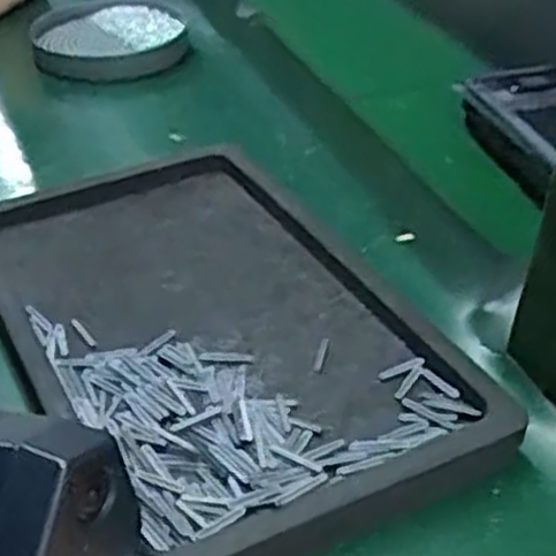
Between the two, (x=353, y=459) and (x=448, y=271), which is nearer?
(x=353, y=459)

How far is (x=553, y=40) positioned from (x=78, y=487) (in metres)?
0.794

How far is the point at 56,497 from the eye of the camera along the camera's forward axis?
0.503 feet

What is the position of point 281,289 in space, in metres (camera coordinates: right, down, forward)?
(0.001, 0.005, 0.388)

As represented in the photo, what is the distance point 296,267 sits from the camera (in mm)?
403

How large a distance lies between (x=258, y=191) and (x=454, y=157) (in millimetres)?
136

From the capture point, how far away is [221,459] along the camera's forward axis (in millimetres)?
304

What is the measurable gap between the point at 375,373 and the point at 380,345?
0.67 inches

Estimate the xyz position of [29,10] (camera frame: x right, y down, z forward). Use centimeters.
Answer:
(-18.8, -20.2, 65.7)

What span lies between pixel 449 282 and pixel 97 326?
167 millimetres

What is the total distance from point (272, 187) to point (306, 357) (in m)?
0.127

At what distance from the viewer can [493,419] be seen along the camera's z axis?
1.028 feet

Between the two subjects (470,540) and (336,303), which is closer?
(470,540)

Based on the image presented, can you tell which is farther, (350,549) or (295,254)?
(295,254)

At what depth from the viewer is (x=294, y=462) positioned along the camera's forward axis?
303 mm

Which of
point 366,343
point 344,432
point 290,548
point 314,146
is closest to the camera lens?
point 290,548

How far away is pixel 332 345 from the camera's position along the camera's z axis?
1.179 feet

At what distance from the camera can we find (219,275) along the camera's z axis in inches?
15.55

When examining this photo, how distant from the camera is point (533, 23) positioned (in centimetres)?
84.9

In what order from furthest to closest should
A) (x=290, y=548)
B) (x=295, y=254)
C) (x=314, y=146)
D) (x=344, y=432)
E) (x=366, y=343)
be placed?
1. (x=314, y=146)
2. (x=295, y=254)
3. (x=366, y=343)
4. (x=344, y=432)
5. (x=290, y=548)

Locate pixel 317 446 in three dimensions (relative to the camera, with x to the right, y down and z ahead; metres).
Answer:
(0.014, 0.061, 0.310)

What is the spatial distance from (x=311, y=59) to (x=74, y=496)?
49.1 cm

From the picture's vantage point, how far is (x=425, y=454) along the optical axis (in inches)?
12.00
